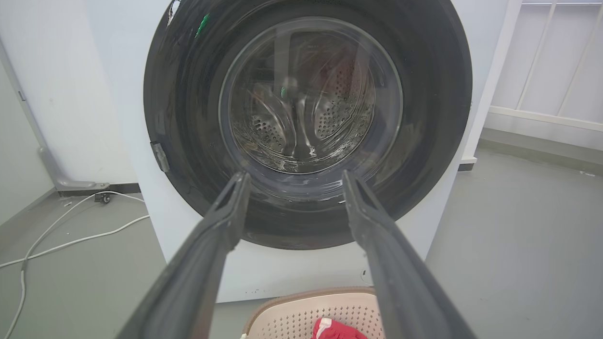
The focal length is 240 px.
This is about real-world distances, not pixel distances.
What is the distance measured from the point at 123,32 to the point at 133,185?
944mm

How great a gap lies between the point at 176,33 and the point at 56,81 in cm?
91.8

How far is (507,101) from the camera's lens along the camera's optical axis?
1.522m

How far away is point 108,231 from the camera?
86.0 cm

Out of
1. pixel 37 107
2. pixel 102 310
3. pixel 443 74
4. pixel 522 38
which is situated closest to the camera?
pixel 443 74

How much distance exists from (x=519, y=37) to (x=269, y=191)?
6.147 feet

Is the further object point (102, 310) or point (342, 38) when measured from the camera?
point (102, 310)

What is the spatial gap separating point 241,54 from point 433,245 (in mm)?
814

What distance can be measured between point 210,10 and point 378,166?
0.360 meters

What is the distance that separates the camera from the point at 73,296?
629 millimetres

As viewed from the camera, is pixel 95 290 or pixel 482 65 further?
pixel 95 290

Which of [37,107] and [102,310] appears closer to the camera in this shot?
[102,310]

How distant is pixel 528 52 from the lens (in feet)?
4.452

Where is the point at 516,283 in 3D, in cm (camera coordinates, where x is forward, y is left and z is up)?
(65.4, -61.8, -33.0)

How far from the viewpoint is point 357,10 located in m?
0.308

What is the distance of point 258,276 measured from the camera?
55.1cm

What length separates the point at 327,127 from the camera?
1.506 feet

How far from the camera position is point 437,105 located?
366 millimetres

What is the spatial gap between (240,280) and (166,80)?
44.9 cm

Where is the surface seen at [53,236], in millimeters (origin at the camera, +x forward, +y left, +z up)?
(829, 917, -250)

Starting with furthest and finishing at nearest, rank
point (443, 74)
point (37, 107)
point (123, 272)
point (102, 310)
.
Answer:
1. point (37, 107)
2. point (123, 272)
3. point (102, 310)
4. point (443, 74)

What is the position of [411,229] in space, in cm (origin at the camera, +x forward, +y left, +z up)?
(53.7, -24.9, -13.7)

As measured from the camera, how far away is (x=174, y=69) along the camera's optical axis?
0.308 meters
